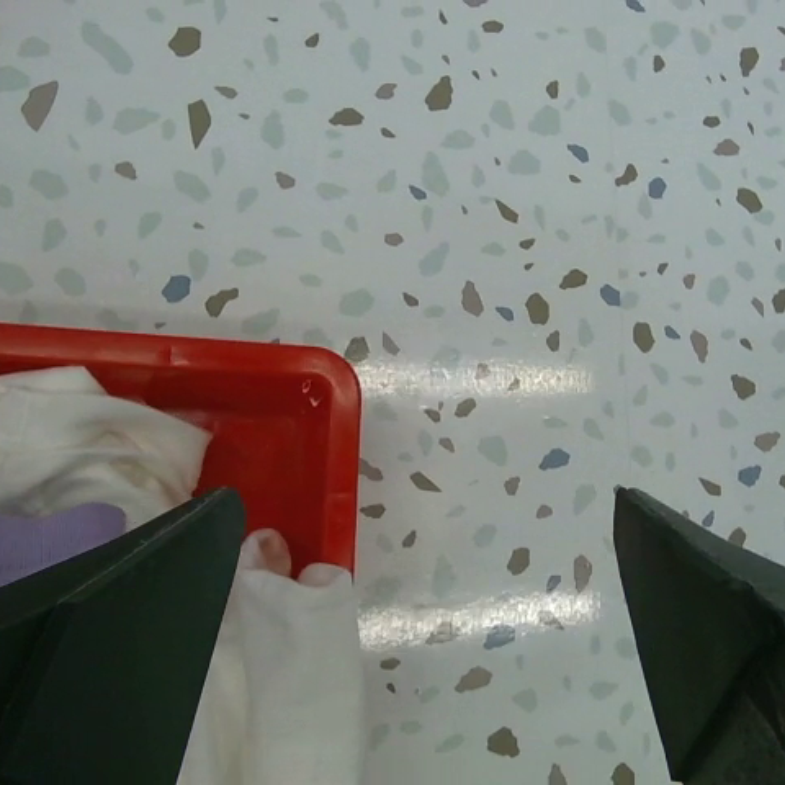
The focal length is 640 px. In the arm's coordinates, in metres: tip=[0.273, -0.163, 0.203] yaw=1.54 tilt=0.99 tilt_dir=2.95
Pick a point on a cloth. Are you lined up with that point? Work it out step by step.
Cloth: pixel (280, 702)
Where the gripper would land if lowered vertically: (365, 491)
Gap right in the image ≈ -0.031 m
Gap up in the image ≈ -0.074 m
Image right, in the arm's axes = (cos(yaw), sin(yaw)) = (cos(1.54), sin(1.54)) = (0.031, 1.000)
Image up, in the arm's axes = (-sin(yaw), cos(yaw)) = (-1.000, 0.031)
Move = gap right × image right + gap up × image up = -0.031 × (0.031, 1.000) + (-0.074) × (-1.000, 0.031) = (0.073, -0.033) m
Target = tip + move = (0.273, -0.163) + (0.073, -0.033) = (0.346, -0.196) m
Length of the move = √(0.073² + (-0.033)²) = 0.080 m
Lined up (within 0.02 m)? 0.080 ≥ 0.02, so no
